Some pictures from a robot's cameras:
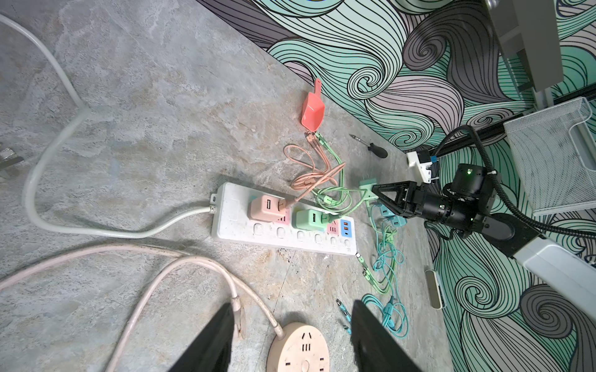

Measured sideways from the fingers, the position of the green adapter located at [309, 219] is 2.9 cm to the right.
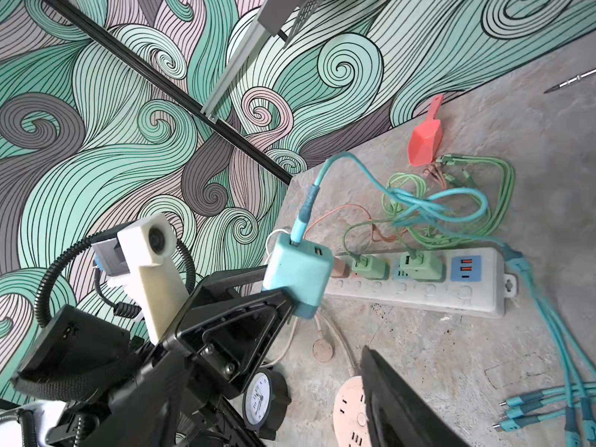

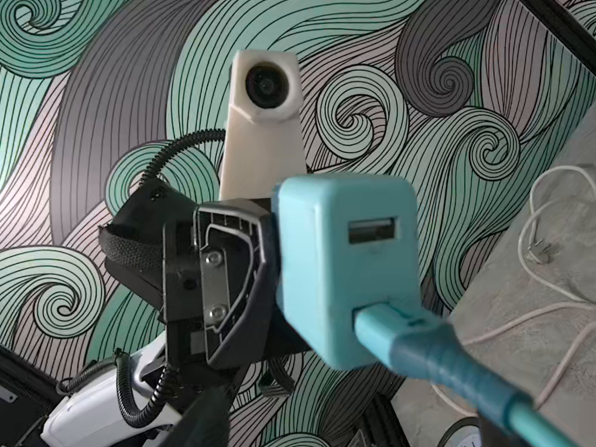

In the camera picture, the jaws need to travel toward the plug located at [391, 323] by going up.
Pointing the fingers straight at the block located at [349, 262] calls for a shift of 0.1 cm to the right and 3.1 cm up.
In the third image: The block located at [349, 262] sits 9.0 cm from the camera.
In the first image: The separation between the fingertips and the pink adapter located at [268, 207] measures 19.6 cm.
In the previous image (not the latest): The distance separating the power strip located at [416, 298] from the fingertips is 34.8 cm.
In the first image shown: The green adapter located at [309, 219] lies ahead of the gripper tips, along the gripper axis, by 21.4 cm.
